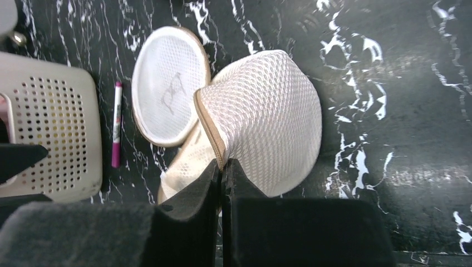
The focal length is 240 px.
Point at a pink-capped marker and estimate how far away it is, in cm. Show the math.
Position in the image: (118, 89)
Opposite edges: (115, 167), (118, 82)
Apparent size = sqrt((118 - 115)^2 + (167 - 82)^2) = 85 px
Actual size ≈ 14.2 cm
Depth = focal length * actual size / apparent size = 240 * 14.2 / 85 = 40.1 cm
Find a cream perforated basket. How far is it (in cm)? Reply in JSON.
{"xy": [48, 93], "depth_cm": 35.1}
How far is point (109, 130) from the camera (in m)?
0.421
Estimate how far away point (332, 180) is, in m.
0.251
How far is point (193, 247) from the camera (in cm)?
5.8
